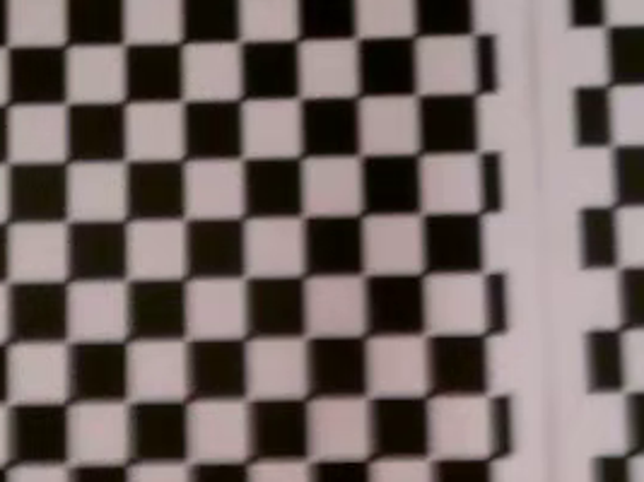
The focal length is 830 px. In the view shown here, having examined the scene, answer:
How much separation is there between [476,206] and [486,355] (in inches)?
0.66

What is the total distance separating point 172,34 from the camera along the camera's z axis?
9.6cm

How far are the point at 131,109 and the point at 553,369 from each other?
56mm

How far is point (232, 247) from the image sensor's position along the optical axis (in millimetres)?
96

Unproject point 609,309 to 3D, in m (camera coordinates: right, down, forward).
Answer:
(0.032, 0.008, 0.093)

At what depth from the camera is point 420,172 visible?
94 millimetres

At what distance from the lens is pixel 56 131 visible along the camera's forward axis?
3.84 inches

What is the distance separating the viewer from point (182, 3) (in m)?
0.096

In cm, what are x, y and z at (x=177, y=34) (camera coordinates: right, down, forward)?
(-1.7, -2.4, 9.6)

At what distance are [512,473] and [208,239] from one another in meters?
0.043

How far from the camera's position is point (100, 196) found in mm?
97

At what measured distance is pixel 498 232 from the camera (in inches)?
3.70

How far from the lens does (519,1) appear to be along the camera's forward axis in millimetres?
93

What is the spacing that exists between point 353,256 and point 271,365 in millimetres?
15

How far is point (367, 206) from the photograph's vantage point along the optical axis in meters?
0.095

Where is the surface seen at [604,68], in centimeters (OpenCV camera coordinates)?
(3.2, -1.9, 9.2)
